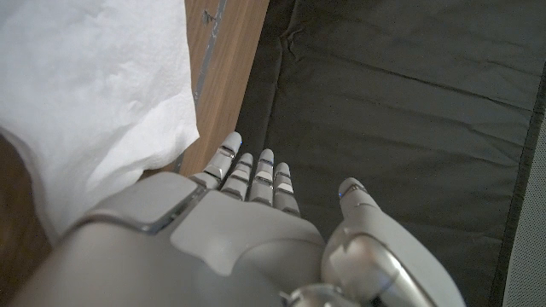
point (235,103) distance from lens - 17.3 inches
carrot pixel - not found
